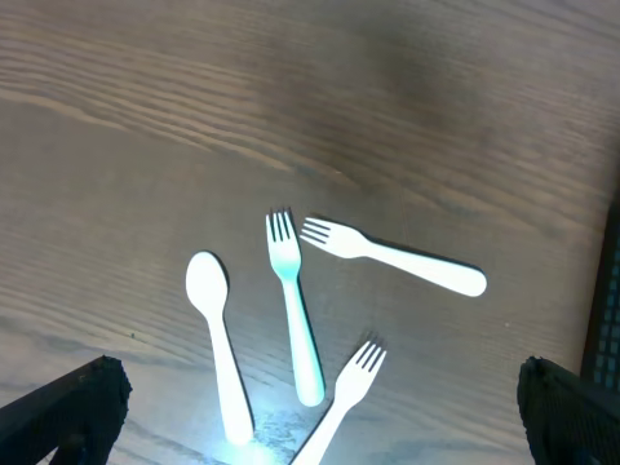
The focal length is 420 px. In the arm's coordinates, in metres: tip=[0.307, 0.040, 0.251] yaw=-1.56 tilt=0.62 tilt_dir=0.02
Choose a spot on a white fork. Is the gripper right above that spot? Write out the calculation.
White fork: at (328, 234)
Where the gripper would land: (316, 322)
Gap right in the image: about 0.009 m
Gap up in the image: about 0.074 m
Image right, in the arm's axes = (cos(yaw), sin(yaw)) = (cos(-1.56), sin(-1.56)) = (0.011, -1.000)
Image up, in the arm's axes = (-sin(yaw), cos(yaw)) = (1.000, 0.011)
Move = gap right * image right + gap up * image up = 0.009 * (0.011, -1.000) + 0.074 * (1.000, 0.011) = (0.074, -0.008) m
Target = tip + move = (0.307, 0.040) + (0.074, -0.008) = (0.381, 0.032) m
Length of the move = sqrt(0.074^2 + (-0.008)^2) = 0.074 m
Lined up (within 0.02 m)? 0.074 >= 0.02, so no
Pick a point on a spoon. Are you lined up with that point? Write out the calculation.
Spoon: at (207, 289)
Where the gripper would land: (316, 322)
Gap right in the image: about -0.093 m
Gap up in the image: about 0.025 m
Image right, in the arm's axes = (cos(yaw), sin(yaw)) = (cos(-1.56), sin(-1.56)) = (0.011, -1.000)
Image up, in the arm's axes = (-sin(yaw), cos(yaw)) = (1.000, 0.011)
Move = gap right * image right + gap up * image up = -0.093 * (0.011, -1.000) + 0.025 * (1.000, 0.011) = (0.024, 0.093) m
Target = tip + move = (0.307, 0.040) + (0.024, 0.093) = (0.331, 0.133) m
Length of the move = sqrt(0.024^2 + 0.093^2) = 0.096 m
Lined up (within 0.02 m)? 0.096 >= 0.02, so no
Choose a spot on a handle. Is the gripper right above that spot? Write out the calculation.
Handle: at (310, 388)
Where the gripper would land: (316, 322)
Gap right in the image: about -0.005 m
Gap up in the image: about -0.053 m
Image right, in the arm's axes = (cos(yaw), sin(yaw)) = (cos(-1.56), sin(-1.56)) = (0.011, -1.000)
Image up, in the arm's axes = (-sin(yaw), cos(yaw)) = (1.000, 0.011)
Move = gap right * image right + gap up * image up = -0.005 * (0.011, -1.000) + (-0.053) * (1.000, 0.011) = (-0.053, 0.004) m
Target = tip + move = (0.307, 0.040) + (-0.053, 0.004) = (0.254, 0.044) m
Length of the move = sqrt((-0.053)^2 + 0.004^2) = 0.053 m
Lined up (within 0.02 m)? 0.053 >= 0.02, so no
